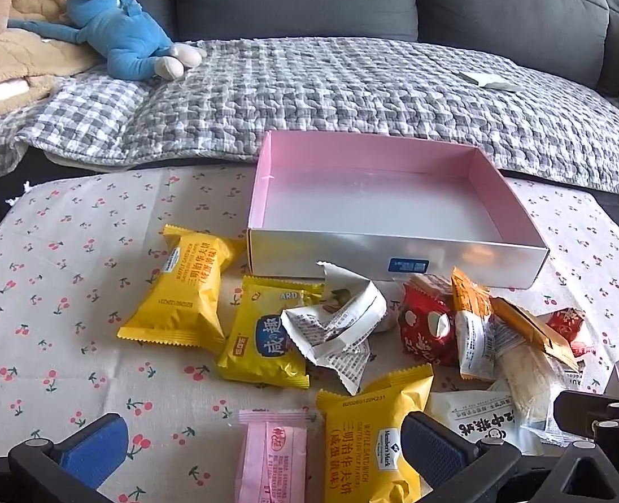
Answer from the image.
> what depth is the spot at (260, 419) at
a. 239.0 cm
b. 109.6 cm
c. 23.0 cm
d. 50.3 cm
c. 23.0 cm
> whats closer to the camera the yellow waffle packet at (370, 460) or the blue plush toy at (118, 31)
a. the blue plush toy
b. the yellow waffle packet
b. the yellow waffle packet
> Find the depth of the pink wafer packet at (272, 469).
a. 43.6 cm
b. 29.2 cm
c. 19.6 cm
c. 19.6 cm
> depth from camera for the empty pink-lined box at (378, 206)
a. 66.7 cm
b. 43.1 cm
b. 43.1 cm
